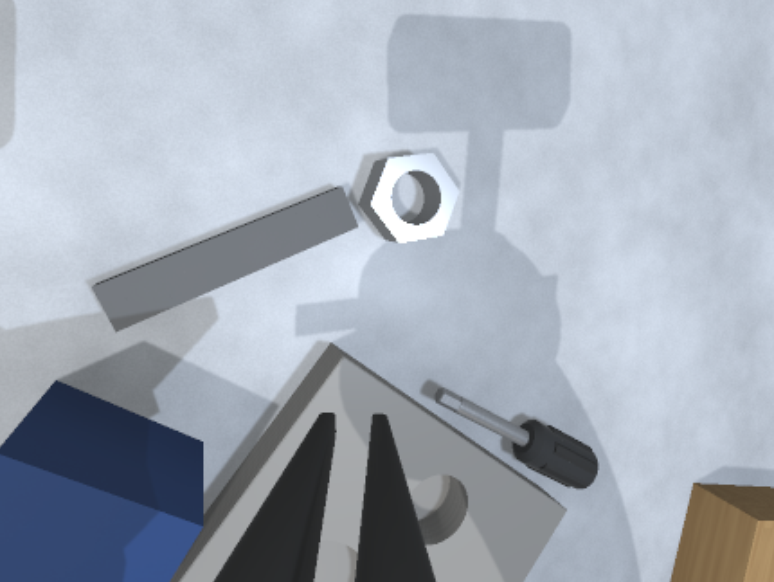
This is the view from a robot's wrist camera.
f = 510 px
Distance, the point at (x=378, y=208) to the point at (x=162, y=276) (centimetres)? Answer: 7.8 cm
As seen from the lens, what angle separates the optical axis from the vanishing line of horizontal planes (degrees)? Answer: 69°
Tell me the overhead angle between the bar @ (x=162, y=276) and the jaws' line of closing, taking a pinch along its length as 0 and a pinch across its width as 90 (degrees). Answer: 23°
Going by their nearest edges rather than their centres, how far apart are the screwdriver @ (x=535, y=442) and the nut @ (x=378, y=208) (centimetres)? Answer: 6.4 cm
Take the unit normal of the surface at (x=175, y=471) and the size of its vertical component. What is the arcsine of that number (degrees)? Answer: 0°
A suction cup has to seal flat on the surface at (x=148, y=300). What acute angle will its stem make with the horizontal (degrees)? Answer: 90°
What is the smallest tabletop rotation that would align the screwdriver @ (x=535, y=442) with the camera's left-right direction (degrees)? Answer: 32°
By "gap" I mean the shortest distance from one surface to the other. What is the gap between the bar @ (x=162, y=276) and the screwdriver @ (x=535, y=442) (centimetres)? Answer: 7.6 cm
